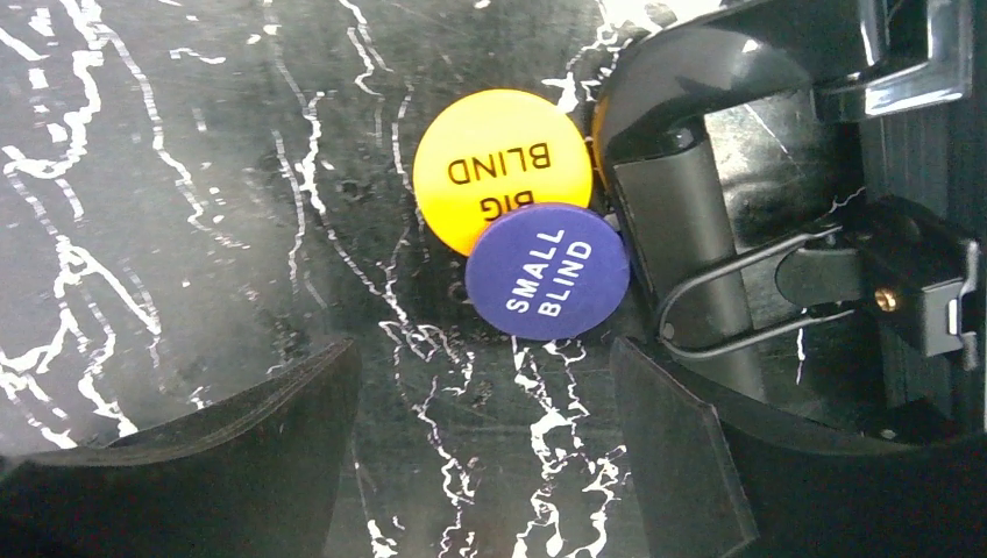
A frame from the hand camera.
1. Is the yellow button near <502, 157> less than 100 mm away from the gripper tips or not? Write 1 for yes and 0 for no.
1
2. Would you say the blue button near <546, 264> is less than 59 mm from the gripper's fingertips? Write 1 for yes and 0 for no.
1
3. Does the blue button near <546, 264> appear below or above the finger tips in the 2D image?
above
